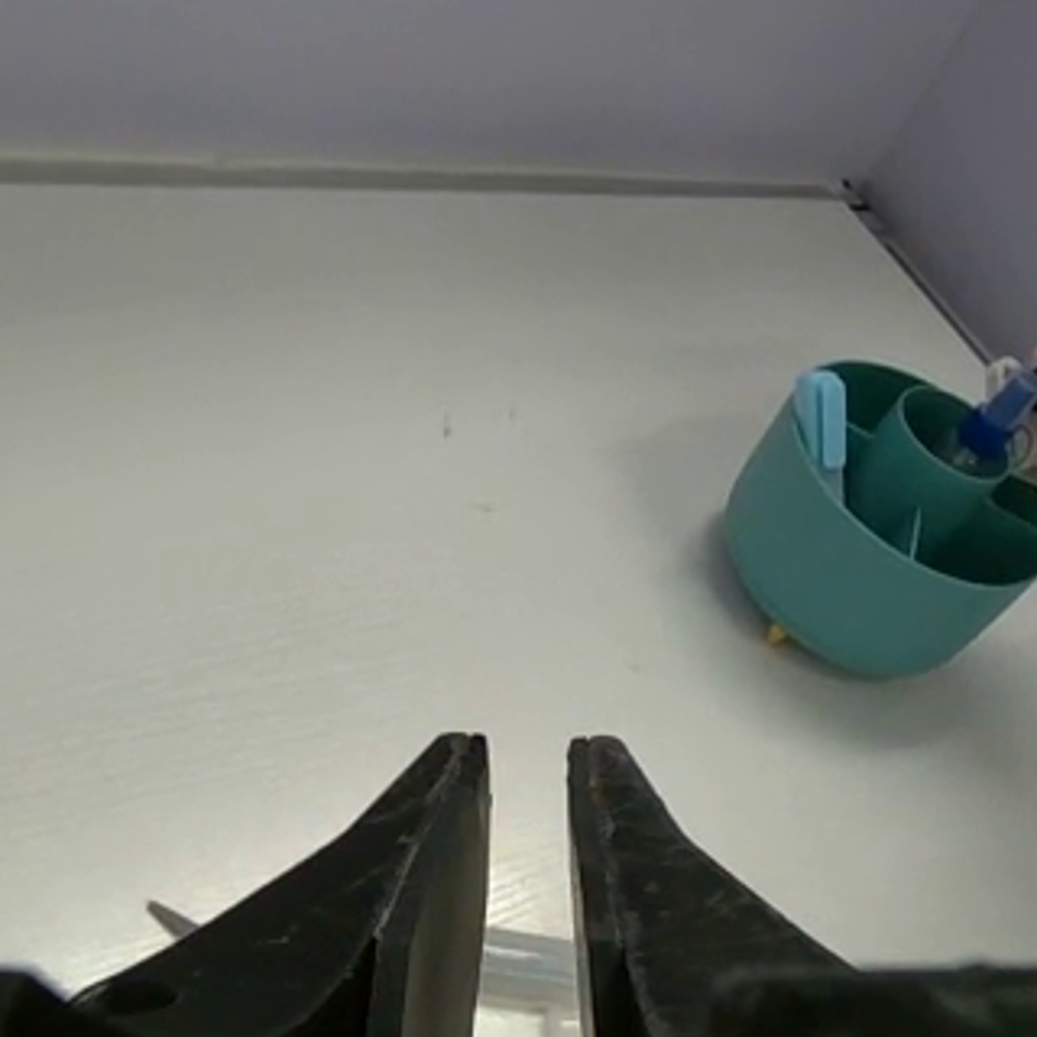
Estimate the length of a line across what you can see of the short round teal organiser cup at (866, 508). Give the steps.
Real size ≈ 13.8 cm
Edge pixels: (777, 419), (986, 628)
Size in the image = √((986 - 777)² + (628 - 419)²) = 296 px
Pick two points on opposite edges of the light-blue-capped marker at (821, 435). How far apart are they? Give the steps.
Real size ≈ 4.7 cm
Edge pixels: (821, 371), (821, 471)
Size in the image = 471 - 371 = 100 px
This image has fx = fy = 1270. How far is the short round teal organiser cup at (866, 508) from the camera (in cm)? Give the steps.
Depth = focal length · real size / size in the image = 1270 · 13.8 / 296 = 59.2 cm
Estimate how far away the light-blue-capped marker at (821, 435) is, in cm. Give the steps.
Depth = focal length · real size / size in the image = 1270 · 4.7 / 100 = 59.7 cm
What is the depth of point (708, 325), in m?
0.786
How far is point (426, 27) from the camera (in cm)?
72.2
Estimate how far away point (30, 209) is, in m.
0.617
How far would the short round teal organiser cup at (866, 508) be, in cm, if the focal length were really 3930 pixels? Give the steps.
Depth = focal length · real size / size in the image = 3930 · 13.8 / 296 = 183.2 cm
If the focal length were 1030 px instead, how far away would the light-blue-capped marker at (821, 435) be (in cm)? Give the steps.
Depth = focal length · real size / size in the image = 1030 · 4.7 / 100 = 48.4 cm
